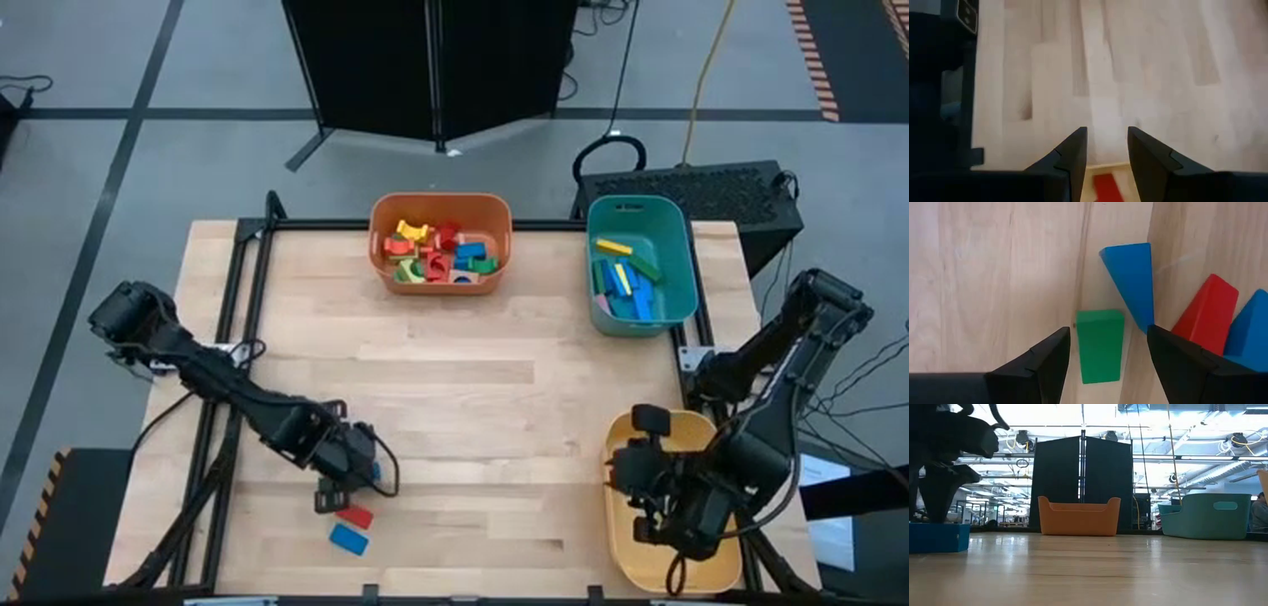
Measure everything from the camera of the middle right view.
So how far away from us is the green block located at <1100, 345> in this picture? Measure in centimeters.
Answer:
approx. 12.4 cm
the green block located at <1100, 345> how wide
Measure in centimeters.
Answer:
approx. 3.0 cm
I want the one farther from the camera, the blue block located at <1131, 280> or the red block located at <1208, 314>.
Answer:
the red block
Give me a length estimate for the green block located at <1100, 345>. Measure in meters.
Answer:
approx. 0.055 m
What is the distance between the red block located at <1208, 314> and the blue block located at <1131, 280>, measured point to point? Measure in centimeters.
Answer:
approx. 7.0 cm
